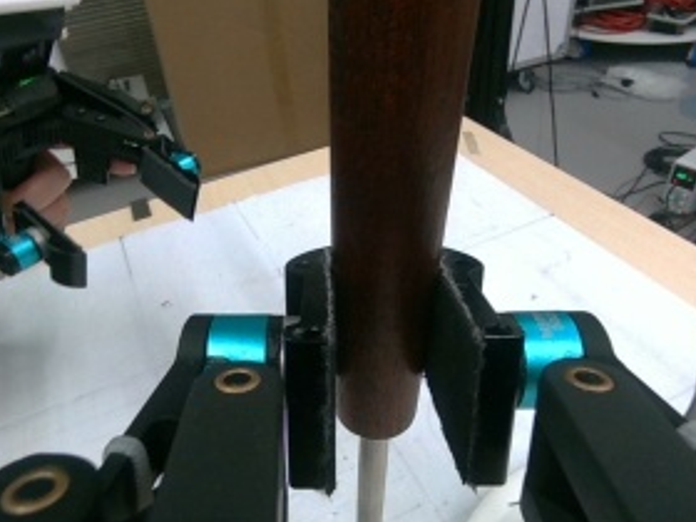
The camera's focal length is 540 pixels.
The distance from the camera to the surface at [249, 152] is 2022 mm.
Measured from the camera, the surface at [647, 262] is 468 mm away.
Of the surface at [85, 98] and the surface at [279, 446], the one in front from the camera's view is the surface at [279, 446].
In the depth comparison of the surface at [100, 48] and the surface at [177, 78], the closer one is the surface at [177, 78].
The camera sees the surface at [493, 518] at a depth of 285 mm.
